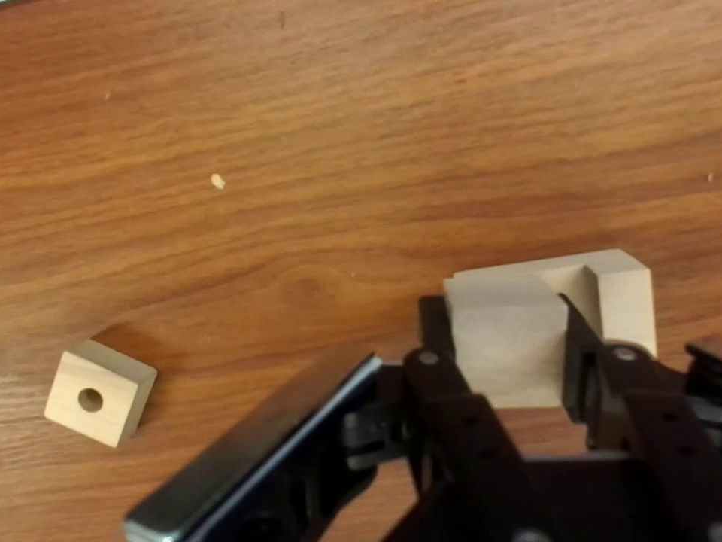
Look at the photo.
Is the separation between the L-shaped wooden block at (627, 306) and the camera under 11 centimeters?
No.
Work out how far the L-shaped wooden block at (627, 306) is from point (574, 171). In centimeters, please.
5.0 centimeters or so.
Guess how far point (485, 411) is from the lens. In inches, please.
Approximately 3.8 inches.
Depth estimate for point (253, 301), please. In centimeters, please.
I'd say 20.9 centimeters.
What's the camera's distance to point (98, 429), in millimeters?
Close to 215 millimeters.
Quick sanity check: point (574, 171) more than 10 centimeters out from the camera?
Yes.
